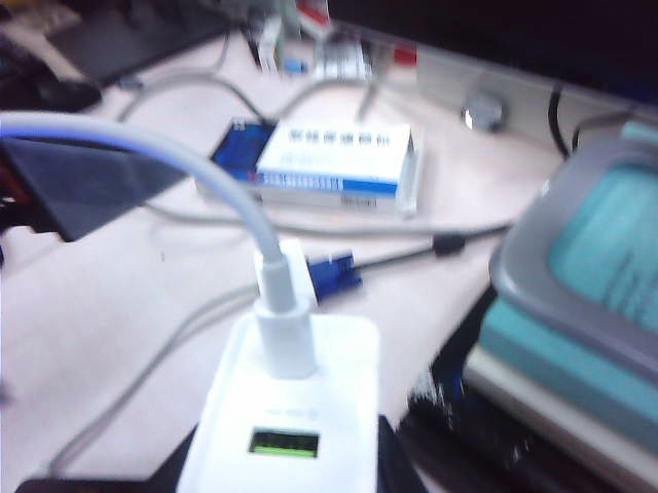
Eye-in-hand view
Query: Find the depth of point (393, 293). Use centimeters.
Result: It's about 35.0 cm away.
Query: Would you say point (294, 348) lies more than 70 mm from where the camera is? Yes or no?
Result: yes
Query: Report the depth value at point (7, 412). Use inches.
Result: I'd say 12.7 in.
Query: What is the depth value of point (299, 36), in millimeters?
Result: 621 mm, roughly.
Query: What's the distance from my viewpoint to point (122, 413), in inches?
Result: Close to 12.3 in.
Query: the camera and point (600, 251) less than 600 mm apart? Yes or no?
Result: yes
